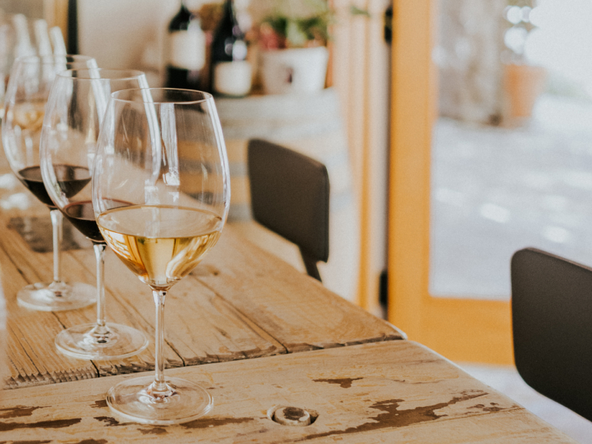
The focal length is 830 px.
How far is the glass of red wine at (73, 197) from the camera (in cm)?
66.8
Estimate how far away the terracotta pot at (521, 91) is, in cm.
251.4
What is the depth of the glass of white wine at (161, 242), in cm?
54.1
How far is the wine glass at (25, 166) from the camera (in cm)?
79.7
